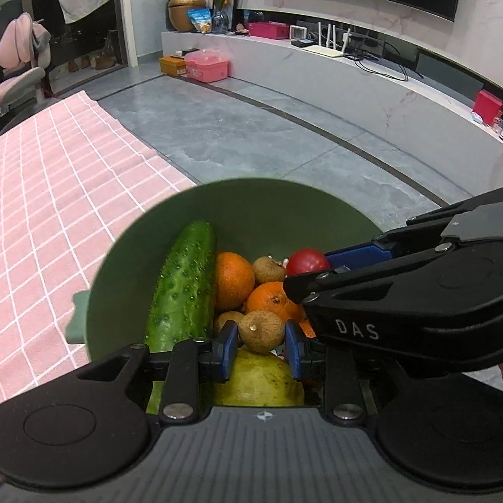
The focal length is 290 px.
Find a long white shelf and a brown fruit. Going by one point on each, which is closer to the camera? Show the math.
Long white shelf: at (379, 77), depth ≈ 105.6 cm
Brown fruit: at (261, 331), depth ≈ 14.9 cm
Comparison: 14.9 < 105.6
Closer to the camera: brown fruit
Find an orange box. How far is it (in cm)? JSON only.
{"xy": [172, 64], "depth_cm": 170.6}
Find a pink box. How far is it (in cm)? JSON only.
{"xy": [206, 65], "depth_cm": 153.0}
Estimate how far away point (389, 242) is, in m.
0.16
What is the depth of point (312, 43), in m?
1.30
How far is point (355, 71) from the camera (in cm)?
112.1
